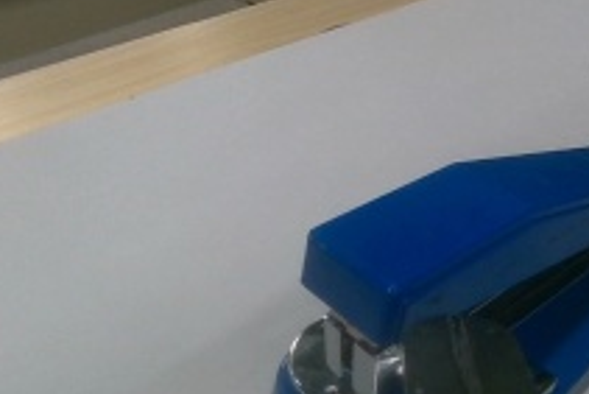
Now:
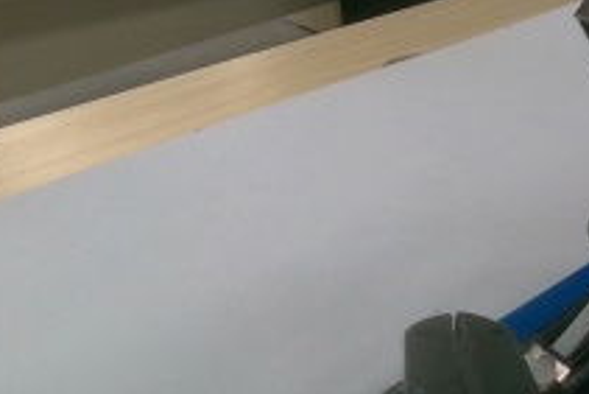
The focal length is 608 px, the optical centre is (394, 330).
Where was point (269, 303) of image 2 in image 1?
[203, 256]
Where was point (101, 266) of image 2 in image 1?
[37, 227]
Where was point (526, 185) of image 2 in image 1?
[453, 142]
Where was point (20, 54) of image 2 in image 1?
out of view
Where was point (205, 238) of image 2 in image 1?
[140, 199]
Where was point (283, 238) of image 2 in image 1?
[217, 197]
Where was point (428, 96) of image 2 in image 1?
[361, 60]
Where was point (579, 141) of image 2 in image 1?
[505, 100]
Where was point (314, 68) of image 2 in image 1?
[251, 36]
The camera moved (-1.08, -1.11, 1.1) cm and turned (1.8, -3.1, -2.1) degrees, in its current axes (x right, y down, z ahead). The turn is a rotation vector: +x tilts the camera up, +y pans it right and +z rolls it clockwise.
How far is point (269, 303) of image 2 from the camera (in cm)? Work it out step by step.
Match in image 1: (203, 256)
Lens distortion: small
With the camera's turn undone = (203, 256) rotated by (-1.8, 3.1, 2.1) degrees = (242, 270)
Parallax in y = 270 - 303 = -33 px
Pixels from centre = 270 - 330 = -60 px
Depth = (focal length * move down - pixels from centre * move ahead) / parallax = (608 * (-1.11) - (-60) * 1.1) / (-33) = (-674.88 - (-66)) / (-33) = -608.88 / (-33) = 18.5 cm
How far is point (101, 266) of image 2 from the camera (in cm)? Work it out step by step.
Match in image 1: (37, 227)
Lens distortion: small
With the camera's turn undone = (37, 227) rotated by (-1.8, 3.1, 2.1) degrees = (85, 237)
Parallax in y = 237 - 266 = -29 px
Pixels from centre = 237 - 330 = -93 px
Depth = (focal length * move down - pixels from centre * move ahead) / parallax = (608 * (-1.11) - (-93) * 1.1) / (-29) = (-674.88 - (-102.3)) / (-29) = -572.58 / (-29) = 19.7 cm
